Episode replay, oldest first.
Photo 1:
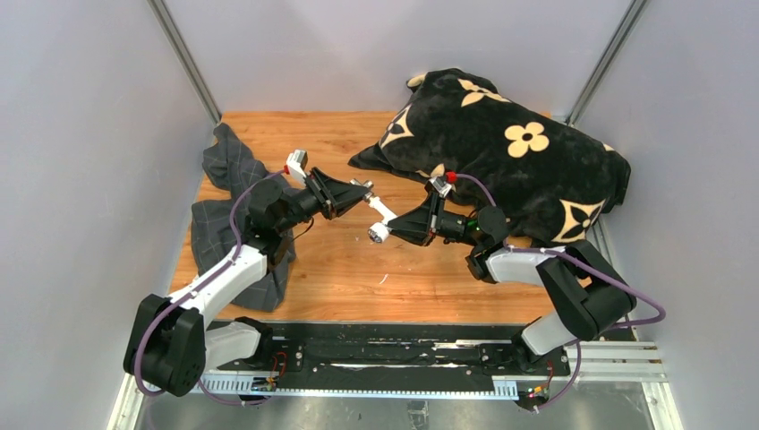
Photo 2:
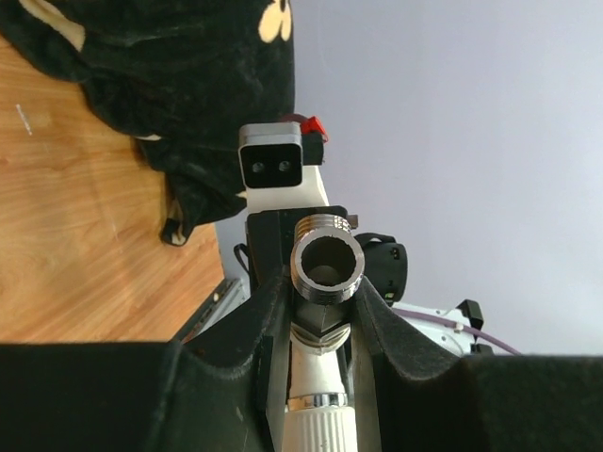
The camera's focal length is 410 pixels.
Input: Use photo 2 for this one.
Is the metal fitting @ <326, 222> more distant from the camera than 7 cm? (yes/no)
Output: yes
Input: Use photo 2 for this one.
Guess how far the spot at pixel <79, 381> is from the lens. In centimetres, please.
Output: 3.3 cm
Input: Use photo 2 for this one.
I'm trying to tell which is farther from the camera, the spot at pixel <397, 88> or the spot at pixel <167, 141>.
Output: the spot at pixel <397, 88>
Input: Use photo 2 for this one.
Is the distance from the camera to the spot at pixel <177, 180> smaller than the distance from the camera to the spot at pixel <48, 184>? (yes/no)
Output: no
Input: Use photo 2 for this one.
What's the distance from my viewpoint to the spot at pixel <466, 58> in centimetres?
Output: 70.3 cm
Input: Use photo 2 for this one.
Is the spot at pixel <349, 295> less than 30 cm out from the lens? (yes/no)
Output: yes
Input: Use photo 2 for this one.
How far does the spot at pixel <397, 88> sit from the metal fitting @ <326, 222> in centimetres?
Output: 66.8 cm
